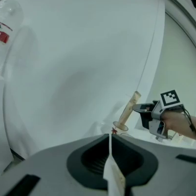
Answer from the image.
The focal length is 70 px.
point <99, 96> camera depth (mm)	396
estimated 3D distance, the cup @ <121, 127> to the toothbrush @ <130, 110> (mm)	90
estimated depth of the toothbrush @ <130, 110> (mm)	311
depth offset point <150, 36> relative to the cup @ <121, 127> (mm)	48
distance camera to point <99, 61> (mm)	374
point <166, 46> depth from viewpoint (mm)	496
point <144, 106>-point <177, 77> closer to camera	point <144, 106>
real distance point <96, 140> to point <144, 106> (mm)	231
